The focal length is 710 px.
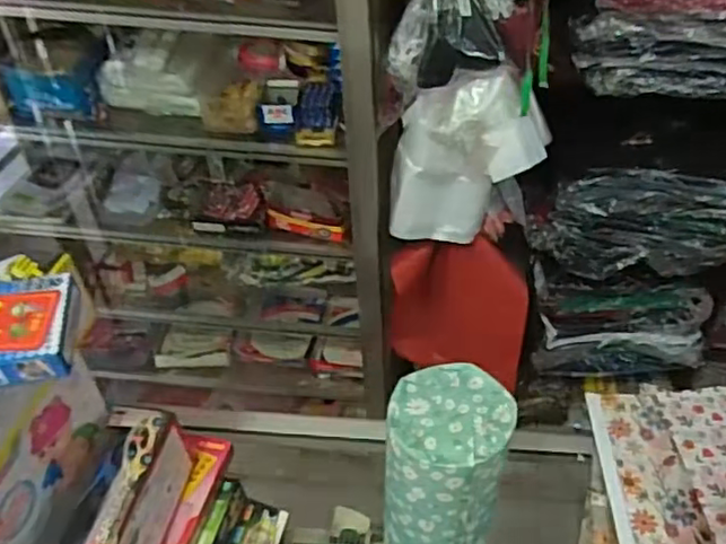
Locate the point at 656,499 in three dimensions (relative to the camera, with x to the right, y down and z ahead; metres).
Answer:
(0.300, 0.233, 0.691)

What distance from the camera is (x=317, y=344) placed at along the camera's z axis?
5.732 ft

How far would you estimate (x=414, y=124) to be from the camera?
1.135 m

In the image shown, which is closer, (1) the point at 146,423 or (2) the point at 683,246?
(1) the point at 146,423

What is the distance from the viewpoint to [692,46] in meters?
0.969

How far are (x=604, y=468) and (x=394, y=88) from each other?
63.3 cm

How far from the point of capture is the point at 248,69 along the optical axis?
1.348 meters

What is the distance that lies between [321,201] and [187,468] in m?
0.756

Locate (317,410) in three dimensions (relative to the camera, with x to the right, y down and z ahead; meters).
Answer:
(-0.110, 0.353, 1.831)

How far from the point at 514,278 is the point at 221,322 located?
0.796 metres

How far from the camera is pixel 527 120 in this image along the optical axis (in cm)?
106.4

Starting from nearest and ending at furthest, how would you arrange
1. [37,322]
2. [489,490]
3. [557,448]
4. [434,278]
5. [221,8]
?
[37,322]
[489,490]
[557,448]
[221,8]
[434,278]

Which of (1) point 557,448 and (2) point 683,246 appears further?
(2) point 683,246

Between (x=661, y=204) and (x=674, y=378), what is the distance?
72.5 cm

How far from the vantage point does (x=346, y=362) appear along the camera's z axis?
70.13 inches

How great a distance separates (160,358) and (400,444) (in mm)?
1289

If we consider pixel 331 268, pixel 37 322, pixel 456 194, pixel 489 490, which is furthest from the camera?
pixel 331 268

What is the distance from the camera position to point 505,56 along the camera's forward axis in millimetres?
976

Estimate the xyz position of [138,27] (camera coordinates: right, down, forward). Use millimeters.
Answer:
(-377, -416, 1271)

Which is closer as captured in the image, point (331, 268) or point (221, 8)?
point (221, 8)

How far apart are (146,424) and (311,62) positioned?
0.884 m

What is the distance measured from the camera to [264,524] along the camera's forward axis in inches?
29.26

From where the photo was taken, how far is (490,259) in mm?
1379
